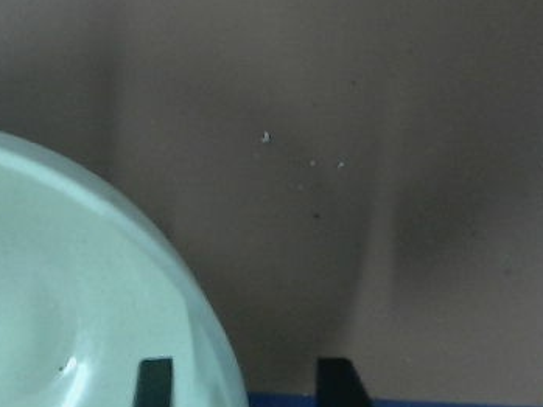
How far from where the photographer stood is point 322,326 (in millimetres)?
203

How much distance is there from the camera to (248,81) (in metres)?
0.17

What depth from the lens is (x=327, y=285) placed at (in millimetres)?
199

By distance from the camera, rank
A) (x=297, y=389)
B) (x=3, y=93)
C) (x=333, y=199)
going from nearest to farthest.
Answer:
(x=3, y=93), (x=333, y=199), (x=297, y=389)

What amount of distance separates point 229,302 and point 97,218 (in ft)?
0.15

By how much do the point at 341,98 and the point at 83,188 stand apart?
0.08m

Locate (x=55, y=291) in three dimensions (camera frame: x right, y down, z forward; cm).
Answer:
(-5.5, 2.3, 18.3)

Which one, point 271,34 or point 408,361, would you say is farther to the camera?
point 408,361

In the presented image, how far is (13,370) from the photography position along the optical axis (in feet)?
0.62

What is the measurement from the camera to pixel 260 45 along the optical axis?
0.17 meters

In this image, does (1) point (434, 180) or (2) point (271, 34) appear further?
(1) point (434, 180)

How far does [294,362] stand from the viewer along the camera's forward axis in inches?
8.13

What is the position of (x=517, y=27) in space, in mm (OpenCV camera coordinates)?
(59, -43, 179)

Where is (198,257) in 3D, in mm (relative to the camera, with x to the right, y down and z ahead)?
(-19, 14, 191)

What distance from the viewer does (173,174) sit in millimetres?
181

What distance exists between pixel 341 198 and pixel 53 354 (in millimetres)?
86

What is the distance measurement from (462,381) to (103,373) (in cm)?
10.1

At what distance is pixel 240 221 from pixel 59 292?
50 millimetres

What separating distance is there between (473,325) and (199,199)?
0.08m

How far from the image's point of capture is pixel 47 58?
6.54 inches

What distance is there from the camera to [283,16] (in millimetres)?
170

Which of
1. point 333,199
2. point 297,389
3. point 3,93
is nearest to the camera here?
point 3,93
